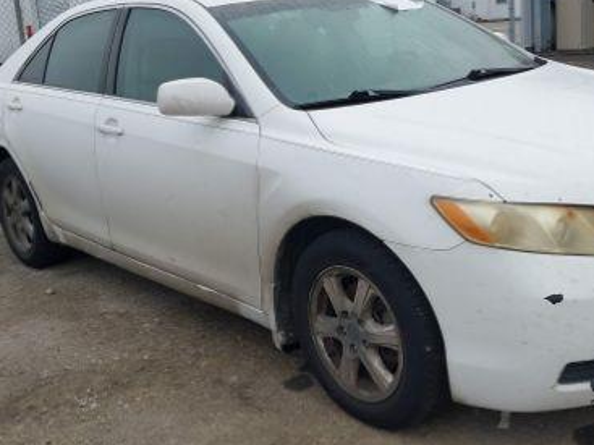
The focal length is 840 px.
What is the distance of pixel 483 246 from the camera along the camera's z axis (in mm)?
2530

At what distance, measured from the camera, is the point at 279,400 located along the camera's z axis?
11.1ft

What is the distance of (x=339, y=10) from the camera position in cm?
388

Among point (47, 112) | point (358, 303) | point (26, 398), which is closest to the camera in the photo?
point (358, 303)

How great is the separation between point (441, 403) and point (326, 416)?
49 centimetres

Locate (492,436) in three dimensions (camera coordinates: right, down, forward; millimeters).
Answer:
(687, 746, 2976)

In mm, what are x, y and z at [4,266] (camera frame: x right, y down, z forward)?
(-1851, 271, 5441)

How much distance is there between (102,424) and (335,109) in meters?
1.52

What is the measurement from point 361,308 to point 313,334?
31 centimetres

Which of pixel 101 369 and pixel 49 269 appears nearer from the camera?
pixel 101 369

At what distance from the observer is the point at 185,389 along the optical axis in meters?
3.56

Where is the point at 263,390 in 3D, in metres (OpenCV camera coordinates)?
(-0.14, 0.68, 3.47)

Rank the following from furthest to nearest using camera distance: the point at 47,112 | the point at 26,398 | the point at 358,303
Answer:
the point at 47,112
the point at 26,398
the point at 358,303

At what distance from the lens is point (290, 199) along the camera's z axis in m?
3.06

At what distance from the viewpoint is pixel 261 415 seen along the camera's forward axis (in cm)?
329

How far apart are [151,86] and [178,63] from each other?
22 cm

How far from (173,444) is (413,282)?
3.63 ft

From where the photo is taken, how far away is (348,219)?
9.32 feet

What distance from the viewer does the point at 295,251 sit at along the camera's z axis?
3204mm

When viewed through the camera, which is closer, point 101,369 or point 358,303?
point 358,303

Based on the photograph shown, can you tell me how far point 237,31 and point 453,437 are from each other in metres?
1.87

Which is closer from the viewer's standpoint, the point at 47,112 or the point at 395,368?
the point at 395,368

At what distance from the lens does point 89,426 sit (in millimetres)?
3345
